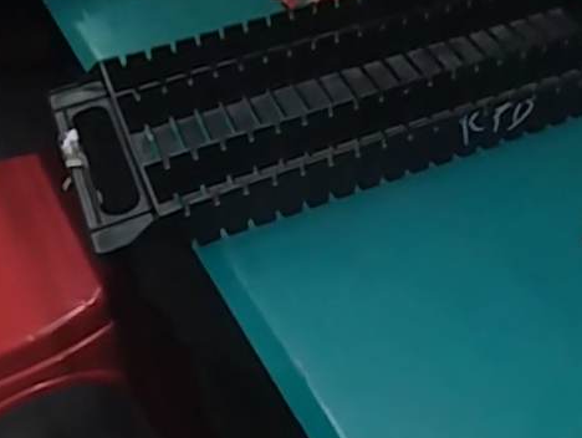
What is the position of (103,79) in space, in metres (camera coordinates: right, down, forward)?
(-0.110, -0.082, 0.459)

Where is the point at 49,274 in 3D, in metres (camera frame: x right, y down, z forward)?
(-0.240, 0.055, 0.779)

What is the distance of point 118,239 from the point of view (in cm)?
38.8

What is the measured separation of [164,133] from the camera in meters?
0.463

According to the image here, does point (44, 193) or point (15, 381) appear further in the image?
point (44, 193)

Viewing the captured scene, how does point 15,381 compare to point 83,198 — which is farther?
point 15,381

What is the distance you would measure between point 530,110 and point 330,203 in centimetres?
12.6

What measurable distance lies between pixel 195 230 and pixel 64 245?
17.29 inches

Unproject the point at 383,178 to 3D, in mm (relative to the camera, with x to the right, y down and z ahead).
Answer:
(51, -22, 422)

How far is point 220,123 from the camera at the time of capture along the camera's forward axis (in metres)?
0.476

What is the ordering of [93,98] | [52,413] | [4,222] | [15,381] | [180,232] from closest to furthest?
[180,232] < [93,98] < [15,381] < [4,222] < [52,413]

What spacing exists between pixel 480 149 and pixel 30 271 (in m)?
0.520

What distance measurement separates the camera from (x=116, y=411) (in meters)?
1.098

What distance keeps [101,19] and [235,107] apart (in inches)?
6.08

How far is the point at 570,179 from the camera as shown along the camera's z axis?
1.351 ft

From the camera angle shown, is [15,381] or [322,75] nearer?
[322,75]

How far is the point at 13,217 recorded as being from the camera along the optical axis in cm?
83.2

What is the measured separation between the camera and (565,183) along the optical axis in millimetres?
410

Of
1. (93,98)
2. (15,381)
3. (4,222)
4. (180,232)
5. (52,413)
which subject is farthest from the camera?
(52,413)

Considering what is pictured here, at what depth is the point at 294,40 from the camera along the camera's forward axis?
0.460 meters

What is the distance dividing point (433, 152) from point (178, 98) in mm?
151

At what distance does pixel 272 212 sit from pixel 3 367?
445 mm

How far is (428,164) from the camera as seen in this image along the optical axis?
1.412 ft
